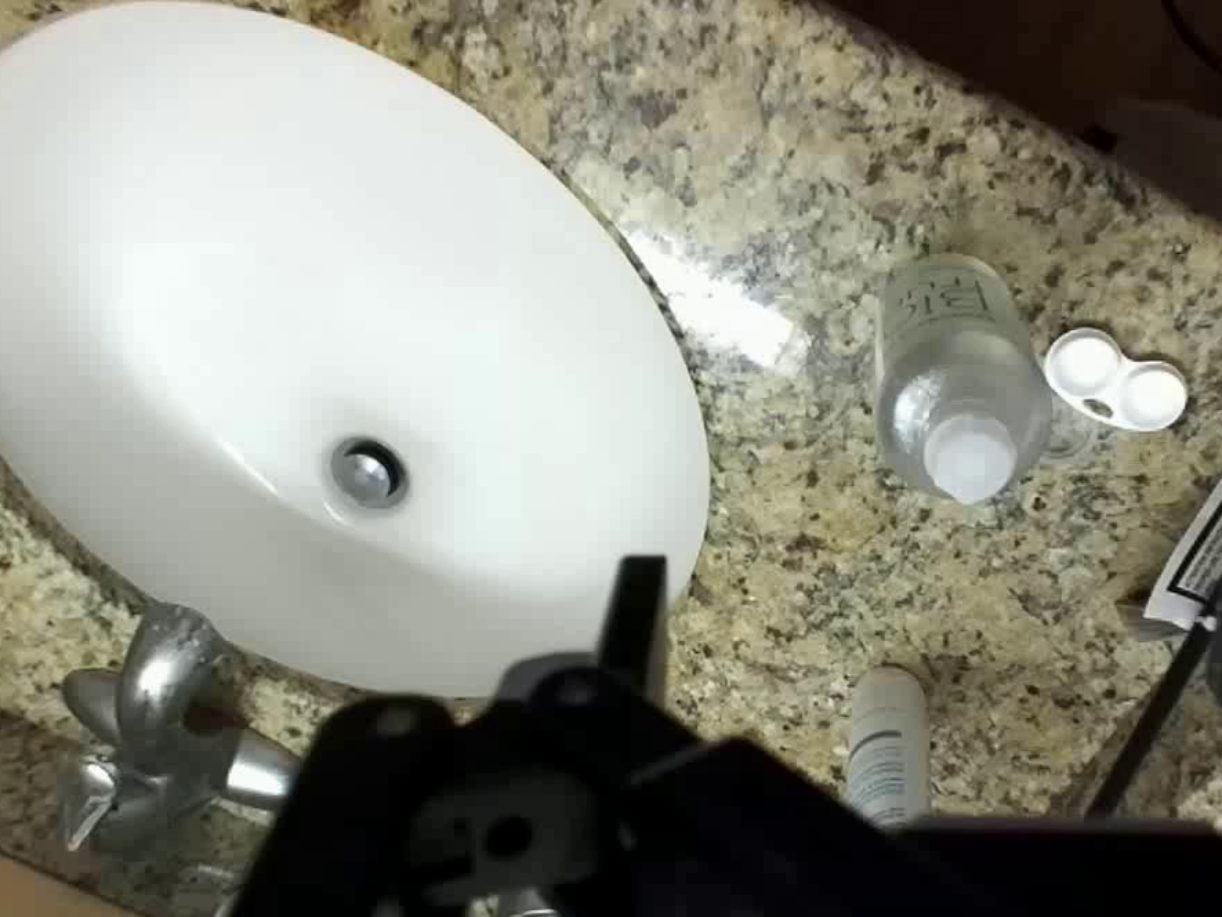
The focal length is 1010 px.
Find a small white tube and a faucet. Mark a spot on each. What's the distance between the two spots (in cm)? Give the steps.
Small white tube: pixel (889, 711), depth: about 49.7 cm
Faucet: pixel (184, 760), depth: about 53.0 cm
Difference across the image: about 36.6 cm
Depth difference = 53.0 - 49.7 = 3.3 cm
Straight-line distance = sqrt(difference across the image^2 + depth difference^2) = sqrt(36.6^2 + 3.3^2) = 36.7 cm
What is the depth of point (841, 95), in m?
0.410
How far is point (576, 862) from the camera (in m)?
0.116
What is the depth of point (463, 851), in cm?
11.1
